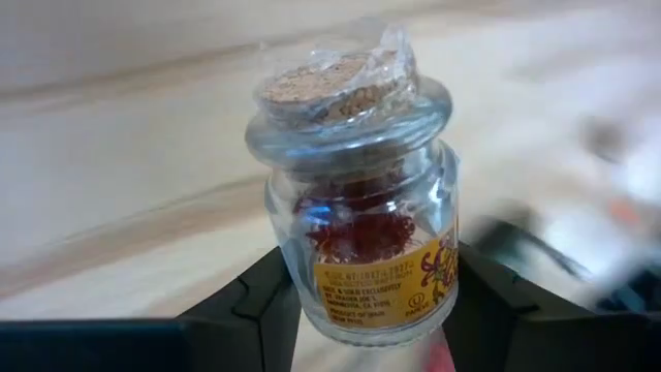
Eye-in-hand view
* **camera range to the spot at (462, 90):** 20.8 cm
* **camera range to the spot at (463, 146):** 22.6 cm
* **camera range to the spot at (595, 107):** 29.3 cm
* **camera range to the spot at (536, 82):** 24.1 cm
